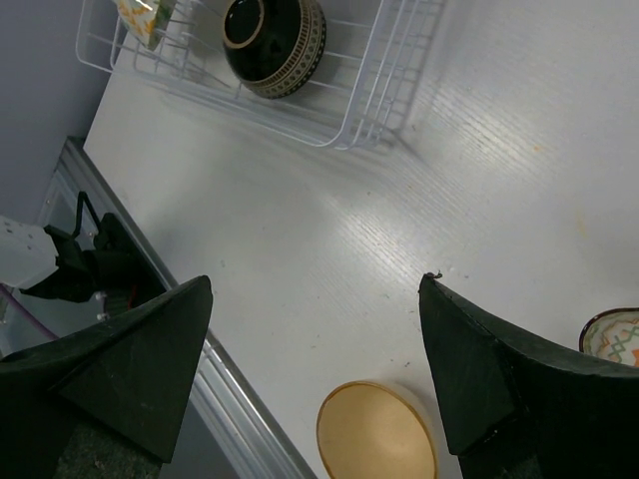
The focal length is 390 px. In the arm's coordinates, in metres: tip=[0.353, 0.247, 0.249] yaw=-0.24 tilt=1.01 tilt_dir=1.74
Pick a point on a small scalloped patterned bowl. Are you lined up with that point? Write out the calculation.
Small scalloped patterned bowl: at (609, 336)
Spot straight below the gripper: (465, 261)
Offset right in the picture ≈ 0.104 m
Offset up in the picture ≈ -0.052 m
Picture right, in the arm's axes = (cos(yaw), sin(yaw)) = (cos(-0.24), sin(-0.24)) = (0.971, -0.238)
Picture up, in the arm's axes = (-sin(yaw), cos(yaw)) = (0.238, 0.971)
Move = offset right × picture right + offset up × picture up = 0.104 × (0.971, -0.238) + (-0.052) × (0.238, 0.971) = (0.089, -0.075) m
Goal = tip + move = (0.353, 0.247) + (0.089, -0.075) = (0.442, 0.172) m
Distance to move = √(0.089² + (-0.075)²) = 0.116 m
Lined up (within 0.02 m)? 0.116 ≥ 0.02, so no
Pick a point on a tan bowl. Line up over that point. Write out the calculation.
Tan bowl: at (373, 436)
Spot straight below the gripper: (465, 261)
Offset right in the picture ≈ -0.084 m
Offset up in the picture ≈ -0.172 m
Picture right, in the arm's axes = (cos(yaw), sin(yaw)) = (cos(-0.24), sin(-0.24)) = (0.971, -0.238)
Picture up, in the arm's axes = (-sin(yaw), cos(yaw)) = (0.238, 0.971)
Move = offset right × picture right + offset up × picture up = -0.084 × (0.971, -0.238) + (-0.172) × (0.238, 0.971) = (-0.122, -0.147) m
Goal = tip + move = (0.353, 0.247) + (-0.122, -0.147) = (0.231, 0.100) m
Distance to move = √((-0.122)² + (-0.147)²) = 0.191 m
Lined up before the move (within 0.02 m)? 0.191 ≥ 0.02, so no
